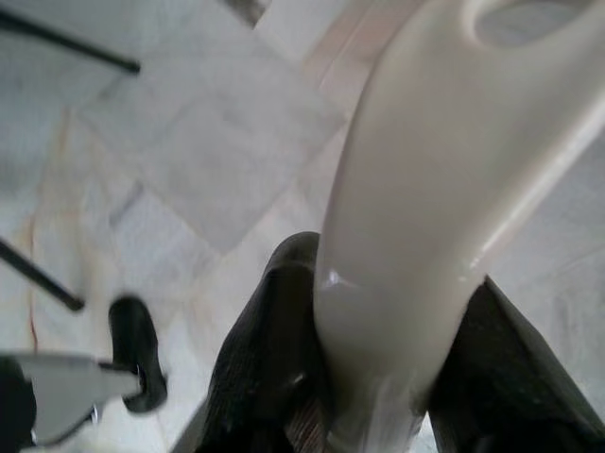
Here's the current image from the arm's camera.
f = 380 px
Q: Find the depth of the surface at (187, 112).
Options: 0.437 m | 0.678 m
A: 0.678 m
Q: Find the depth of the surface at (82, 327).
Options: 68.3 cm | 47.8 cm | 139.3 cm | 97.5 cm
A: 68.3 cm
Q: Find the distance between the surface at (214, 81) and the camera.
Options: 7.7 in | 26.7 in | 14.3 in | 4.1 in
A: 26.7 in
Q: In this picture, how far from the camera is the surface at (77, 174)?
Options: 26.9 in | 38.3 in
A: 26.9 in
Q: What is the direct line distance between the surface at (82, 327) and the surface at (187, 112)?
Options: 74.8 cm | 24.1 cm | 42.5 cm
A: 42.5 cm
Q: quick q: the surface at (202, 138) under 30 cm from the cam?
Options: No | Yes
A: No
